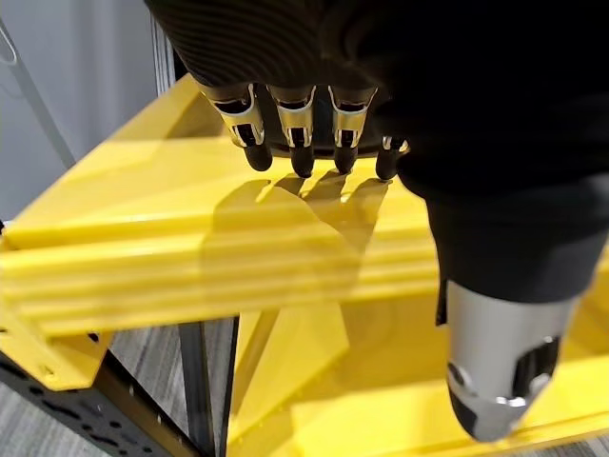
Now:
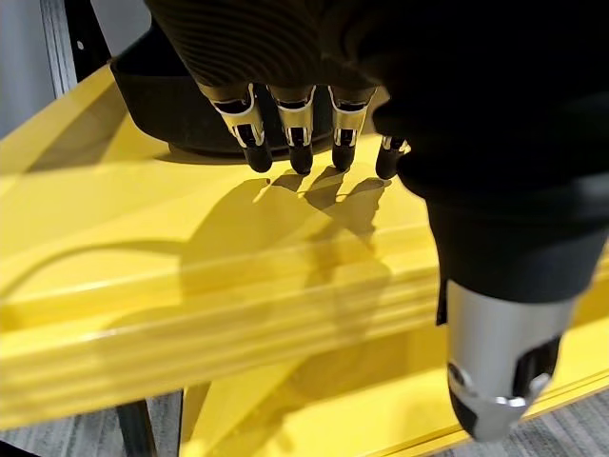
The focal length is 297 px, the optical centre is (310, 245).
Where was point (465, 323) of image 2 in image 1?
on the gripper
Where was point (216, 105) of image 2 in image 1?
on the gripper
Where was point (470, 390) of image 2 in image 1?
on the gripper
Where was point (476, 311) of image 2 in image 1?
on the gripper
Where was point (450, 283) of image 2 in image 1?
on the gripper
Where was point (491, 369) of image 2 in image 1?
on the gripper
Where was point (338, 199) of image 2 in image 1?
moved
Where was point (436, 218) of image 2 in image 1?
on the gripper
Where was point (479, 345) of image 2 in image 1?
on the gripper
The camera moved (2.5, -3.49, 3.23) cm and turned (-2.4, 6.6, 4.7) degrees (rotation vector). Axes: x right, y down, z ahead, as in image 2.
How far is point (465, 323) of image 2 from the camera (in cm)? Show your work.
Same point in image 1: it moves with the camera, so can't triangulate
Depth by eye ~ 6.5 cm
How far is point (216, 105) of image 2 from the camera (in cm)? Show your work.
Same point in image 1: it moves with the camera, so can't triangulate
Depth by eye ~ 11.5 cm
